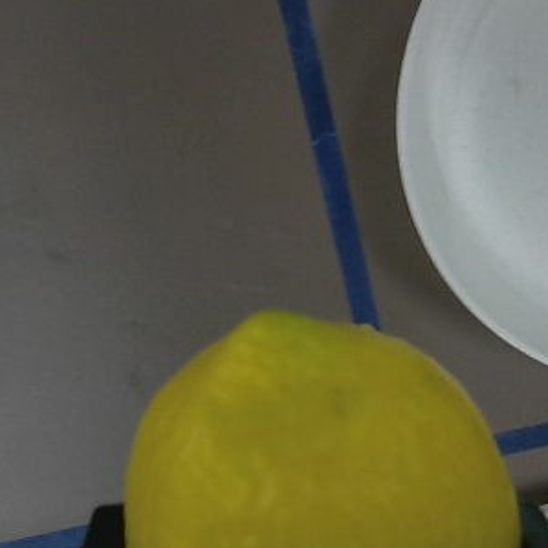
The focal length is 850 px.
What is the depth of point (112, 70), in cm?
30.8
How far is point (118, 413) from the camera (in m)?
0.336
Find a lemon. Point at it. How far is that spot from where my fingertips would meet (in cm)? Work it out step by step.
Where the fingertips would meet: at (314, 545), depth ≈ 16.0 cm
Lemon: at (323, 521), depth ≈ 12.4 cm
Ahead = object depth − fingertip depth = 12.4 − 16.0 = -3.6 cm
Right of the fingertips ≈ -0.1 cm
Down from the fingertips ≈ -1.7 cm
Distance = √(ahead² + right² + down²) = √((-3.6)² + (-0.1)² + (-1.7)²) = 4.0 cm
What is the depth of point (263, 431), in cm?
13.0
